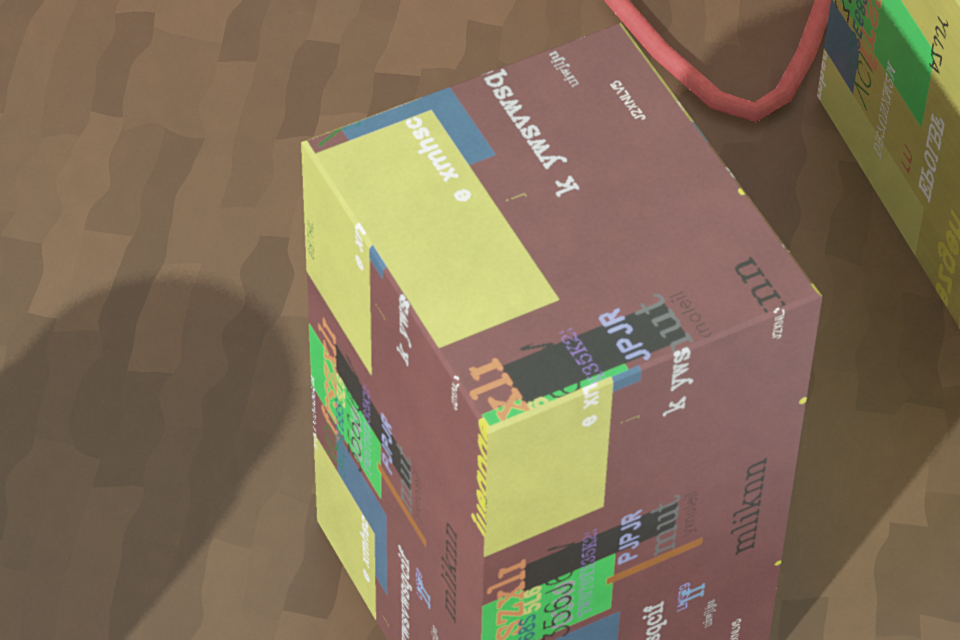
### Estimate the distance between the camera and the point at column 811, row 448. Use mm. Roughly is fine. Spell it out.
Seven hundred fifty-one millimetres

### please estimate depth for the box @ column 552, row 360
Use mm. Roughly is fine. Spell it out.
Six hundred two millimetres

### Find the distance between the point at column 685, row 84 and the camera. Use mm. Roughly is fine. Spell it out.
Eight hundred fifteen millimetres

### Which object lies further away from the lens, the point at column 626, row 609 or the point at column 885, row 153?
The point at column 885, row 153

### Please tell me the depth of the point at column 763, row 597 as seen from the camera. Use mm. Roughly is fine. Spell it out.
Six hundred ninety-one millimetres

